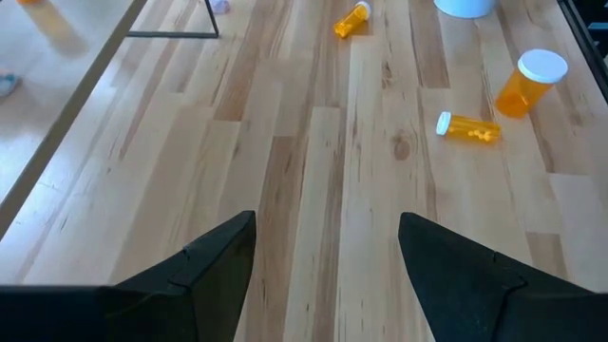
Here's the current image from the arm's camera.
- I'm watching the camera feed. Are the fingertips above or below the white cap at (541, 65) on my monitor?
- below
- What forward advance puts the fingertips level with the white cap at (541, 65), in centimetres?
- about 25 cm
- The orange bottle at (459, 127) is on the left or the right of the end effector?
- right
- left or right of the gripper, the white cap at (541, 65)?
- right
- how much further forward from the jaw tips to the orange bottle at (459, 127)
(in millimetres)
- about 256 mm
